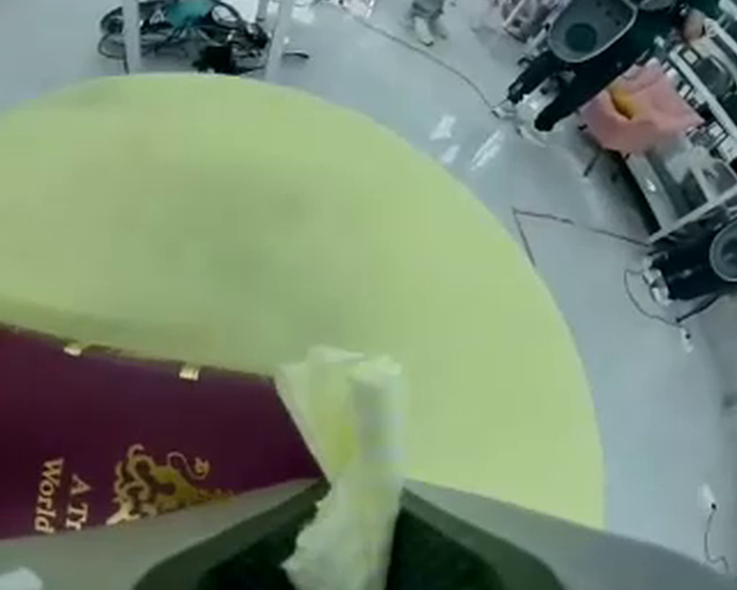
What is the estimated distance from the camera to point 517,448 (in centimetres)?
22.6

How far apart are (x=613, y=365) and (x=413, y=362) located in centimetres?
170.0

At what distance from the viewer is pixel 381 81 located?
62.92 inches

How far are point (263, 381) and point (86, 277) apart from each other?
128 millimetres

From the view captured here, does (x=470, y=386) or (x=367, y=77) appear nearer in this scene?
(x=470, y=386)

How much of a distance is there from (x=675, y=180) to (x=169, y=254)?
145.27 inches

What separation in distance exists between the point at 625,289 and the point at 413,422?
212.7 centimetres

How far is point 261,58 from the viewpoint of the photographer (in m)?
1.308

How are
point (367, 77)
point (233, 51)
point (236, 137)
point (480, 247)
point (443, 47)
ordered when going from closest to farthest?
point (236, 137), point (480, 247), point (233, 51), point (367, 77), point (443, 47)

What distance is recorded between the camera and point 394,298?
235mm

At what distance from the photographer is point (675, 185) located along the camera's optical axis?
2369 millimetres

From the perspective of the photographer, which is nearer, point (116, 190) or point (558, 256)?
point (116, 190)

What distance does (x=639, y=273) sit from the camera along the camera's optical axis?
1.896 meters

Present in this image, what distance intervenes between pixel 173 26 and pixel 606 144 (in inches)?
98.90

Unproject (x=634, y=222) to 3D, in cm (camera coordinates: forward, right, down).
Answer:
(217.9, 197.2, -55.2)

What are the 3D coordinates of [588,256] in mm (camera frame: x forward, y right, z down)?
(1697, 1197, -214)

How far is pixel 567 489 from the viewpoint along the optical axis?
22.9 centimetres

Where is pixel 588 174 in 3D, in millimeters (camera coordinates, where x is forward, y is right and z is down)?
(2141, 1549, -863)

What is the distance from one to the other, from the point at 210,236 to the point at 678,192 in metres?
3.611

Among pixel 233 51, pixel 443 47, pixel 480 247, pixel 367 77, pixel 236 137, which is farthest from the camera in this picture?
pixel 443 47

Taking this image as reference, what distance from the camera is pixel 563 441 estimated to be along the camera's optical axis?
0.245m

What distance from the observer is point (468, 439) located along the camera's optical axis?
0.215 m

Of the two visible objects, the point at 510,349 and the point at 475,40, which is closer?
the point at 510,349
